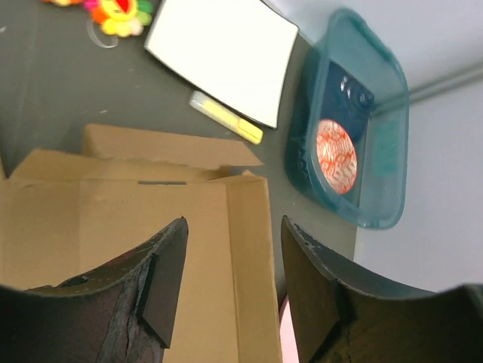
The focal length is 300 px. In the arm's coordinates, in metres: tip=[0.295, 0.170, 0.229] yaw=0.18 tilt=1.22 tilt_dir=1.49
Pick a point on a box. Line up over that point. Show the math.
Box: pixel (76, 211)
Spot straight below the gripper: (121, 244)
Error right in the picture ≈ -0.048 m
Error up in the picture ≈ 0.030 m
Picture right, in the arm's axes = (cos(yaw), sin(yaw)) = (cos(0.18), sin(0.18)) = (0.984, 0.179)
Picture up, in the arm's axes = (-sin(yaw), cos(yaw)) = (-0.179, 0.984)
Move = error right × picture right + error up × picture up = -0.048 × (0.984, 0.179) + 0.030 × (-0.179, 0.984) = (-0.053, 0.021) m
New position = tip + move = (0.295, 0.170) + (-0.053, 0.021) = (0.242, 0.191) m
Distance to move = √((-0.053)² + 0.021²) = 0.057 m
Lined up to begin with (within 0.02 m)? 0.057 ≥ 0.02, so no
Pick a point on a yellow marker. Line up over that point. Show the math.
Yellow marker: pixel (200, 101)
Spot straight below the gripper: (121, 244)
Error right in the picture ≈ 0.075 m
Error up in the picture ≈ 0.188 m
Picture right, in the arm's axes = (cos(yaw), sin(yaw)) = (cos(0.18), sin(0.18)) = (0.984, 0.179)
Picture up, in the arm's axes = (-sin(yaw), cos(yaw)) = (-0.179, 0.984)
Move = error right × picture right + error up × picture up = 0.075 × (0.984, 0.179) + 0.188 × (-0.179, 0.984) = (0.040, 0.198) m
New position = tip + move = (0.295, 0.170) + (0.040, 0.198) = (0.335, 0.368) m
Distance to move = √(0.040² + 0.198²) = 0.202 m
Lined up to begin with (within 0.02 m)? 0.202 ≥ 0.02, so no
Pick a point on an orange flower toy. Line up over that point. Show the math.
Orange flower toy: pixel (123, 18)
Spot straight below the gripper: (121, 244)
Error right in the picture ≈ -0.035 m
Error up in the picture ≈ 0.254 m
Picture right, in the arm's axes = (cos(yaw), sin(yaw)) = (cos(0.18), sin(0.18)) = (0.984, 0.179)
Picture up, in the arm's axes = (-sin(yaw), cos(yaw)) = (-0.179, 0.984)
Move = error right × picture right + error up × picture up = -0.035 × (0.984, 0.179) + 0.254 × (-0.179, 0.984) = (-0.080, 0.244) m
New position = tip + move = (0.295, 0.170) + (-0.080, 0.244) = (0.215, 0.414) m
Distance to move = √((-0.080)² + 0.244²) = 0.257 m
Lined up to begin with (within 0.02 m)? 0.257 ≥ 0.02, so no
